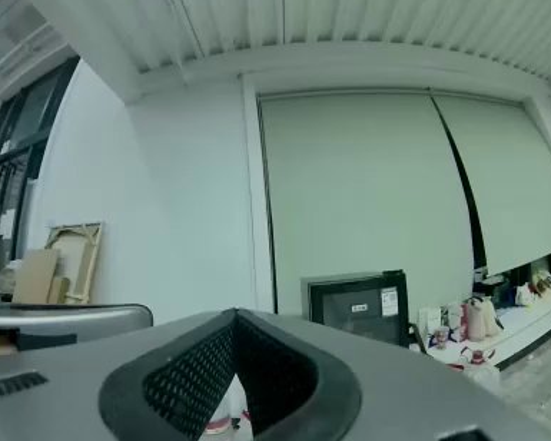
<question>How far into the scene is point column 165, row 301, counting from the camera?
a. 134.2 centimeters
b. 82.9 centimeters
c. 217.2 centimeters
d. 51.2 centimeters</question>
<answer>a. 134.2 centimeters</answer>
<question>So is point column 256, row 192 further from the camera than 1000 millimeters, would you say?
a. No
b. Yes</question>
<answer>b. Yes</answer>
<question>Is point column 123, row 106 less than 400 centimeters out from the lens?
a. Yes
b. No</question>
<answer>a. Yes</answer>
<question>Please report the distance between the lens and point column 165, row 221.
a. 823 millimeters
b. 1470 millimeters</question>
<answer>b. 1470 millimeters</answer>
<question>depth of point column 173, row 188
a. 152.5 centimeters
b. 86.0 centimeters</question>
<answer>a. 152.5 centimeters</answer>
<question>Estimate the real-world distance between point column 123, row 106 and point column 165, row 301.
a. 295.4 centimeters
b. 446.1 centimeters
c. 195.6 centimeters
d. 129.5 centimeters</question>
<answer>c. 195.6 centimeters</answer>
